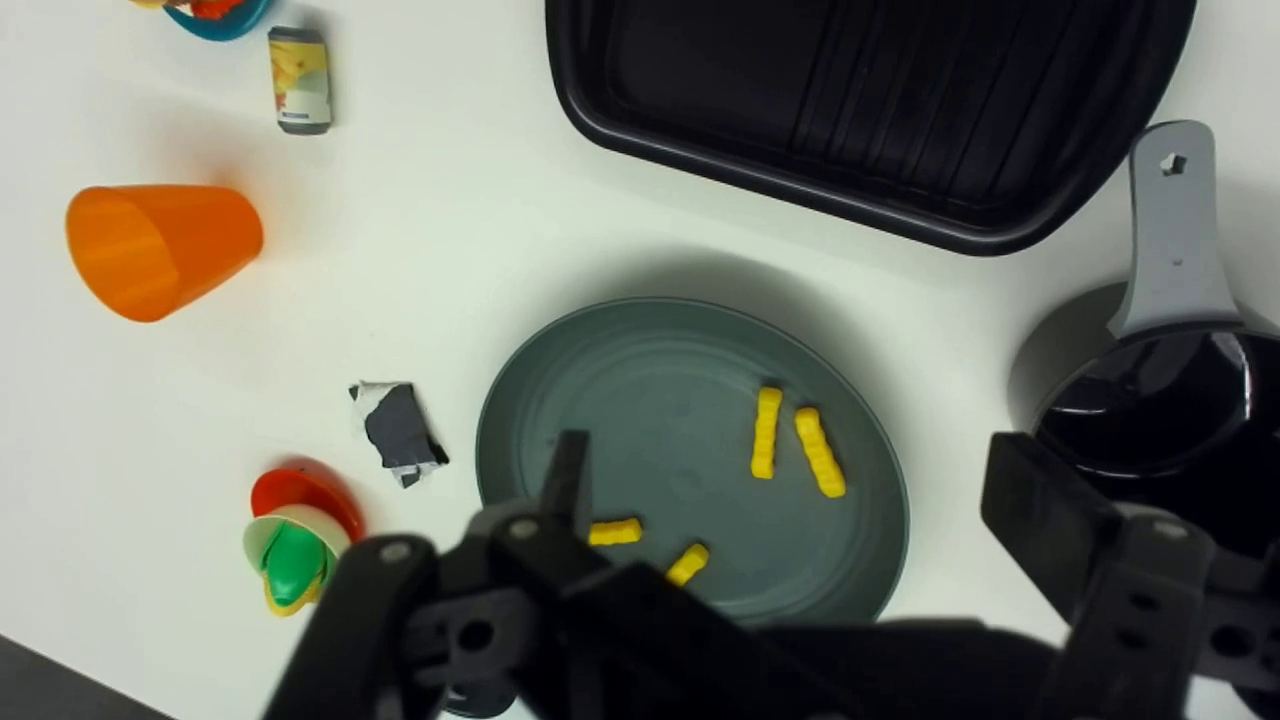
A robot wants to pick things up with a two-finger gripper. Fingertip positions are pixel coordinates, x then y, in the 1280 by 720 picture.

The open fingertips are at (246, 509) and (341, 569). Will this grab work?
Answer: Yes

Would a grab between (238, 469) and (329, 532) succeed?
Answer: No

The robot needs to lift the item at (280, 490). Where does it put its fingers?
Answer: [[248, 517], [335, 578]]

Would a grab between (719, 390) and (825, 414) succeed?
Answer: No

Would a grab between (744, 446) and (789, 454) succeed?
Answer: Yes

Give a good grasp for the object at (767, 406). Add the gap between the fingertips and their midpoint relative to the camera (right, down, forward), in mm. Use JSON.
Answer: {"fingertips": [[761, 486], [776, 363]], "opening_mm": 79, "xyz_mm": [72, 37, 417]}

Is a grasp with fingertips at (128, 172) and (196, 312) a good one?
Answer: Yes

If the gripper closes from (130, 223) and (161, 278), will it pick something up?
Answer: No

